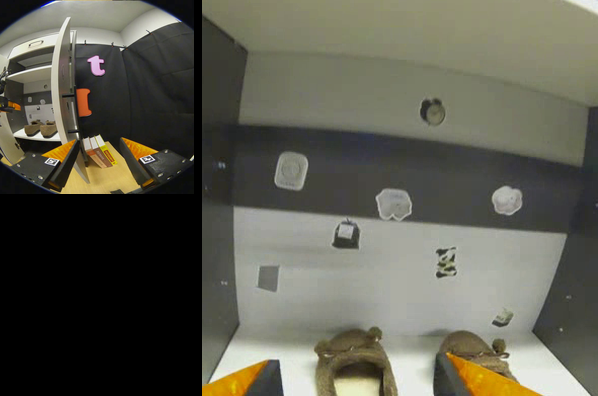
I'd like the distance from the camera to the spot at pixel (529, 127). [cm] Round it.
about 47 centimeters
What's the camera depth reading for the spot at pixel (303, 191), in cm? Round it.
about 44 centimeters
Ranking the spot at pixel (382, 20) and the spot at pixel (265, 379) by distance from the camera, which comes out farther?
the spot at pixel (382, 20)
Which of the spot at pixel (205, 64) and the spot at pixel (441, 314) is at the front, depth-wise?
the spot at pixel (205, 64)
